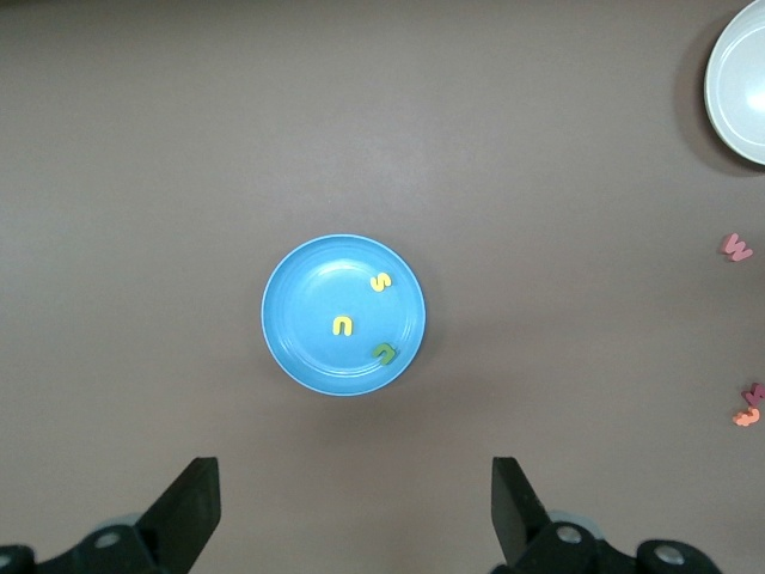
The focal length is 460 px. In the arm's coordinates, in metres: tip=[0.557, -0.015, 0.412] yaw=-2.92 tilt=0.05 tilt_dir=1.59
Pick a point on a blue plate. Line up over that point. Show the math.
Blue plate: at (343, 325)
Going straight down, the gripper lands at: (381, 296)
Offset right in the picture: about -0.048 m
Offset up in the picture: about -0.036 m
Picture right, in the arm's axes = (cos(yaw), sin(yaw)) = (cos(-2.92), sin(-2.92)) = (-0.976, -0.220)
Picture up, in the arm's axes = (-sin(yaw), cos(yaw)) = (0.220, -0.976)
Move = offset right * picture right + offset up * picture up = -0.048 * (-0.976, -0.220) + (-0.036) * (0.220, -0.976) = (0.039, 0.046) m
Goal = tip + move = (0.557, -0.015) + (0.039, 0.046) = (0.596, 0.031) m
Length of the move = sqrt(0.039^2 + 0.046^2) = 0.060 m
Lined up to begin with (within 0.02 m)? 0.060 >= 0.02, so no
